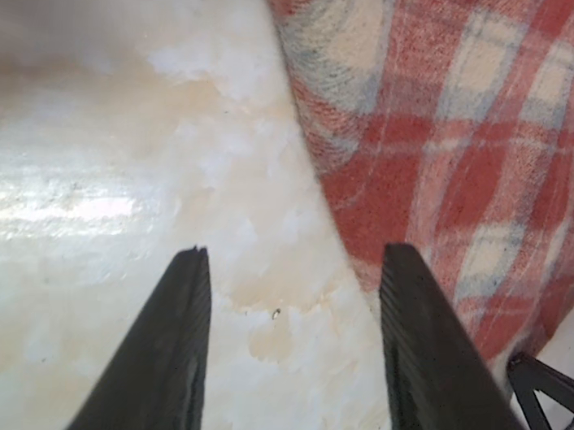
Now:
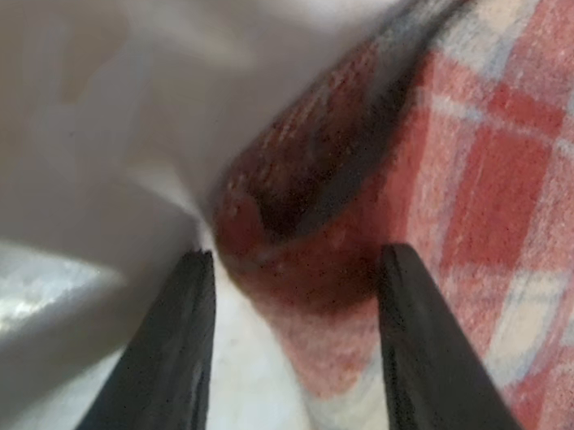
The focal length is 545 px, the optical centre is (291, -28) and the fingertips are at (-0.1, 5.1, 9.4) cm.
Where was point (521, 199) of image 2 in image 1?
out of view
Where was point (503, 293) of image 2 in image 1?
[462, 23]
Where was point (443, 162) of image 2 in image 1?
out of view
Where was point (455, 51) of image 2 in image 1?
out of view
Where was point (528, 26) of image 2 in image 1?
out of view
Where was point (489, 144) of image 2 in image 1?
out of view
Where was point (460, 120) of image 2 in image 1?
out of view
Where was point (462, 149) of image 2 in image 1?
out of view
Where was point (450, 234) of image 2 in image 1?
out of view
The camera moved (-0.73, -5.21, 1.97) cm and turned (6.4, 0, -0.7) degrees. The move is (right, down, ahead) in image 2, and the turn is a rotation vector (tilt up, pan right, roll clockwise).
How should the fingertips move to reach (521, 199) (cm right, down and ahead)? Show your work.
Match in image 1: out of view, so can't triangulate
Depth ≈ 16.5 cm
Right of the camera ≈ 7.0 cm
Down from the camera ≈ 6.4 cm
Offset = (right, down, depth) - fingertips = (7.0, 6.4, 16.5) - (-0.1, 5.1, 9.4) = (7.1, 1.3, 7.1) cm
Is that point where the fingertips would close? no
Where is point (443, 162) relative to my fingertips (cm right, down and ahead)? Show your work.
Match in image 1: out of view, so can't triangulate
Depth ≈ 13.1 cm
Right of the camera ≈ 3.7 cm
Down from the camera ≈ 4.3 cm
Offset = (right, down, depth) - fingertips = (3.7, 4.3, 13.1) - (-0.1, 5.1, 9.4) = (3.8, -0.8, 3.7) cm
Is that point where the fingertips would close? no
